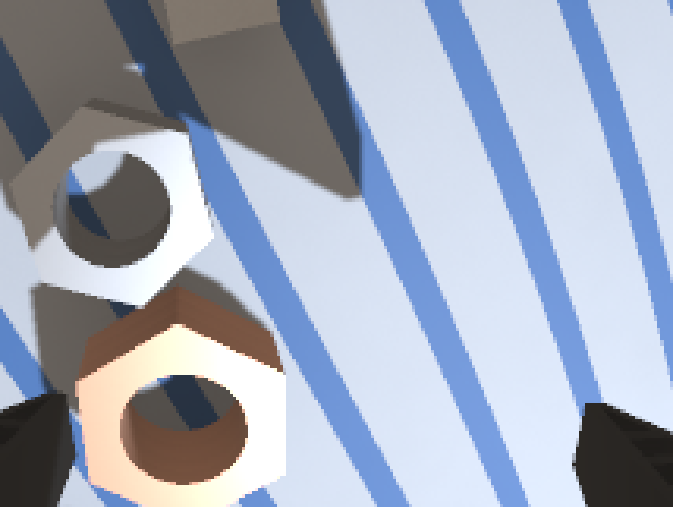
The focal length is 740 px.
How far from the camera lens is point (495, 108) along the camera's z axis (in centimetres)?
14.9

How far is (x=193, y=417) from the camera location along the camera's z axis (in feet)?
0.51

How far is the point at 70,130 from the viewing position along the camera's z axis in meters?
0.12

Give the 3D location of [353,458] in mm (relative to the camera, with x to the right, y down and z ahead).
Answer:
(4, 48, 167)

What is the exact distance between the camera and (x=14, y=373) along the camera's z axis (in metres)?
0.14

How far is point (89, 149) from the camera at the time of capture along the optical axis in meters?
0.12

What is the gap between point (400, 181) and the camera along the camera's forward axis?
149 millimetres

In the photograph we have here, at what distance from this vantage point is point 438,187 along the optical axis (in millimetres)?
151

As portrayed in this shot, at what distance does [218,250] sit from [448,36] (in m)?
0.06

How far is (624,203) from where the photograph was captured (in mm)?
162

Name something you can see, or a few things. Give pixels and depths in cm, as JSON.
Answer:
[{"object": "nut", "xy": [196, 455], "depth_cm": 14.7}]

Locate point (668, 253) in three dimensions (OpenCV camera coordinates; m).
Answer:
(0.082, 0.000, 0.169)
